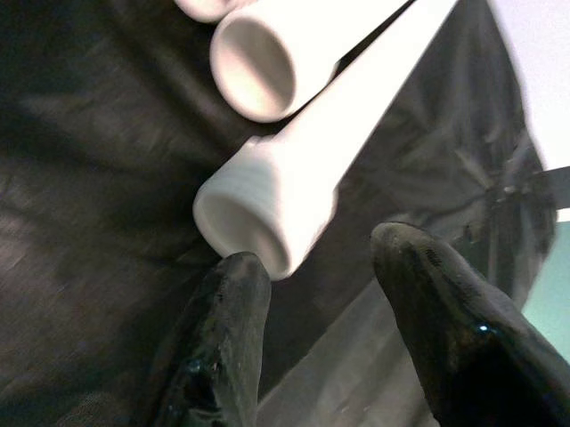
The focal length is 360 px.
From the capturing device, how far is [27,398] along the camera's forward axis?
104 millimetres

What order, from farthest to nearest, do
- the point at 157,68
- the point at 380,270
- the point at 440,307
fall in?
1. the point at 157,68
2. the point at 380,270
3. the point at 440,307

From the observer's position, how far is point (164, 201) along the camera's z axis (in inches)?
5.53

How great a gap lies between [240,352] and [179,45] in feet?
0.43

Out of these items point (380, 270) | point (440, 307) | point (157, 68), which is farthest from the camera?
point (157, 68)

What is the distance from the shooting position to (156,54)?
0.466 ft

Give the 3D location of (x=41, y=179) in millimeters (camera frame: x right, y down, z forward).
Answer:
(-76, -10, 112)

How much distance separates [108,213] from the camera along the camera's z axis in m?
0.12

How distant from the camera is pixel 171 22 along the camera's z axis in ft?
0.48

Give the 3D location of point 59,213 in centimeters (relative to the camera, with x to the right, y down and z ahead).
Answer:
(-7.2, 0.1, 11.4)

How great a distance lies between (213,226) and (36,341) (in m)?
0.07

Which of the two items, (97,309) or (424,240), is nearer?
(424,240)

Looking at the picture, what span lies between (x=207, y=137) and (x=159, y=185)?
31 mm

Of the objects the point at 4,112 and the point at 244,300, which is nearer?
the point at 244,300

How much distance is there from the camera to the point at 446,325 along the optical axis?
0.06 m

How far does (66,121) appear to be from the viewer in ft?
0.39

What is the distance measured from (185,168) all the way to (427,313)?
0.368ft

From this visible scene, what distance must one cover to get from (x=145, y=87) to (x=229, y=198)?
0.185ft

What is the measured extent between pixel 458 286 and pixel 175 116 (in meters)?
0.12

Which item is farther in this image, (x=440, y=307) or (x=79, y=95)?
(x=79, y=95)

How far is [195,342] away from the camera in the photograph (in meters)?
0.06

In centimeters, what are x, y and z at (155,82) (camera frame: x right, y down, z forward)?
(-5.1, -5.1, 14.2)

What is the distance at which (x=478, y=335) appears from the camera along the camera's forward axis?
0.06 meters
